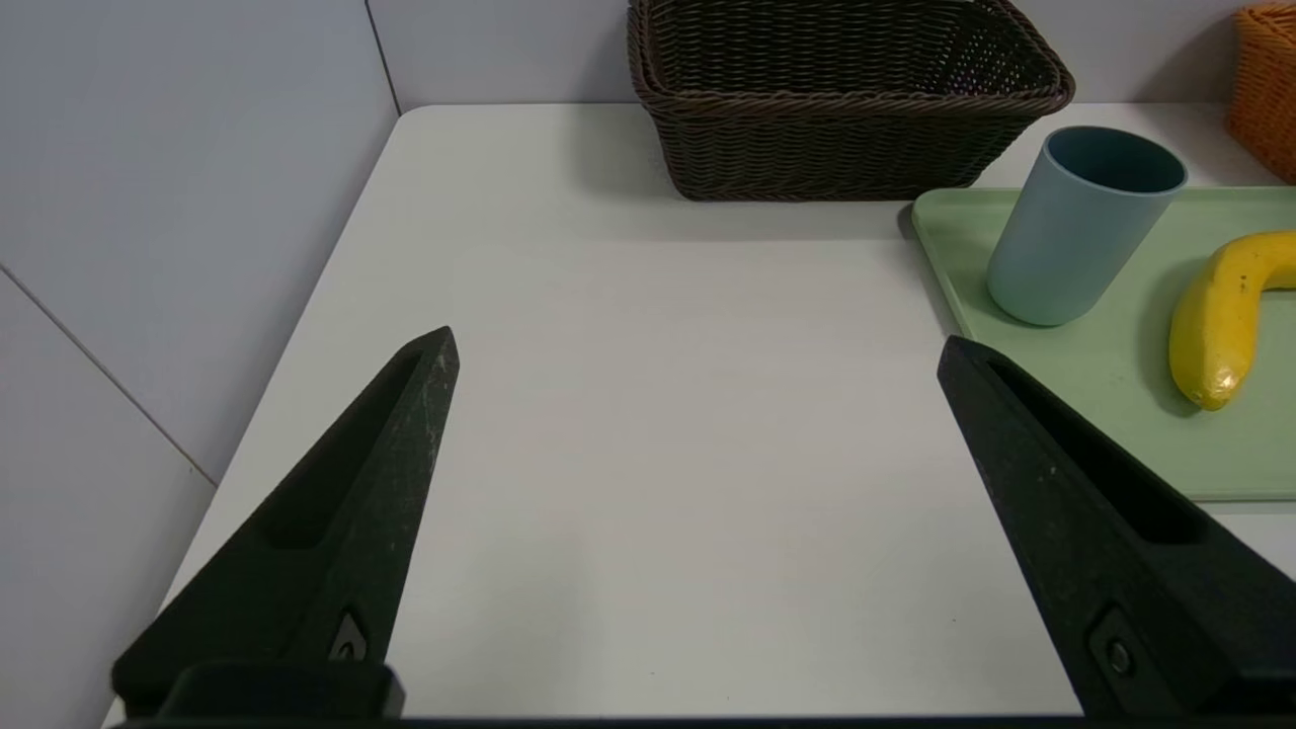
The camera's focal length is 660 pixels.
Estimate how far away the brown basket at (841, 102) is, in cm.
42.8
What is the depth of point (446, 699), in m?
0.276
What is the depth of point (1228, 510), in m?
0.330
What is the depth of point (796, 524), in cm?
32.8
